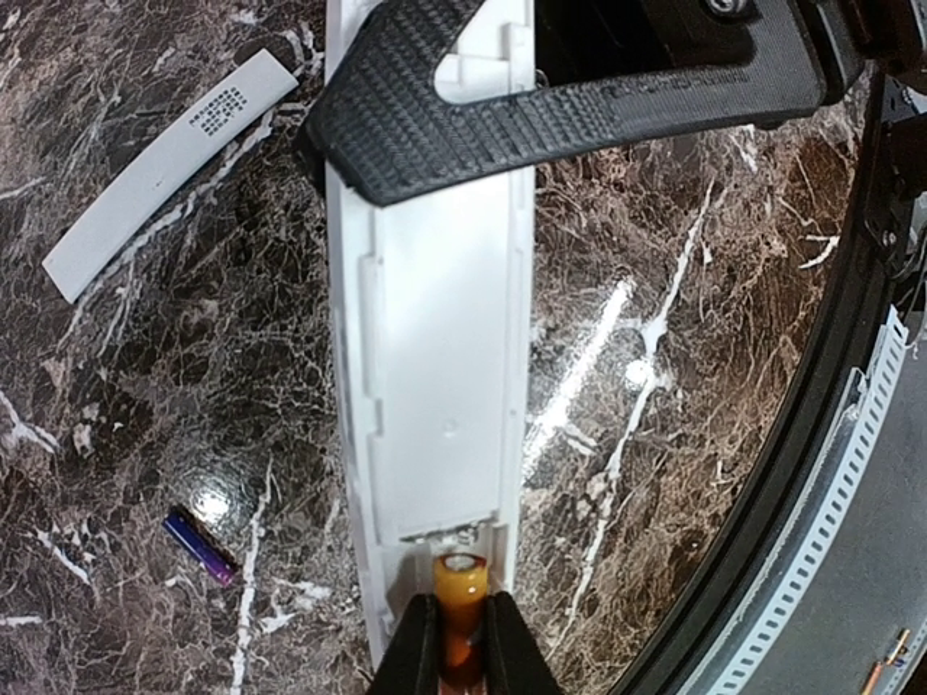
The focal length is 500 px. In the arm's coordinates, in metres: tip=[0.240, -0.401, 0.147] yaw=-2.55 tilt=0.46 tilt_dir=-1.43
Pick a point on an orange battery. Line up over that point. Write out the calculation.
Orange battery: pixel (461, 575)
Spot straight below the gripper: (463, 612)
Offset right in the image ≈ -0.002 m
Offset up in the image ≈ 0.015 m
Image right, in the arm's axes = (cos(yaw), sin(yaw)) = (cos(-2.55), sin(-2.55)) = (-0.830, -0.558)
Image up, in the arm's axes = (-sin(yaw), cos(yaw)) = (0.558, -0.830)
Move = offset right × image right + offset up × image up = -0.002 × (-0.830, -0.558) + 0.015 × (0.558, -0.830) = (0.010, -0.011) m
Goal = tip + move = (0.240, -0.401) + (0.010, -0.011) = (0.250, -0.412) m
Length of the move = √(0.010² + (-0.011)²) = 0.015 m
Already lined up (within 0.02 m)? 0.015 < 0.02, so yes
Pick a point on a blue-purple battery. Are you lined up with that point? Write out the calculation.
Blue-purple battery: pixel (178, 524)
Spot straight below the gripper: (463, 612)
Offset right in the image ≈ -0.105 m
Offset up in the image ≈ -0.025 m, after correcting for the viewing angle (in raw pixels, the point is above the landing spot)
Image right, in the arm's axes = (cos(yaw), sin(yaw)) = (cos(-2.55), sin(-2.55)) = (-0.830, -0.558)
Image up, in the arm's axes = (-sin(yaw), cos(yaw)) = (0.558, -0.830)
Move = offset right × image right + offset up × image up = -0.105 × (-0.830, -0.558) + (-0.025) × (0.558, -0.830) = (0.073, 0.079) m
Goal = tip + move = (0.240, -0.401) + (0.073, 0.079) = (0.313, -0.322) m
Length of the move = √(0.073² + 0.079²) = 0.108 m
Lined up (within 0.02 m)? 0.108 ≥ 0.02, so no
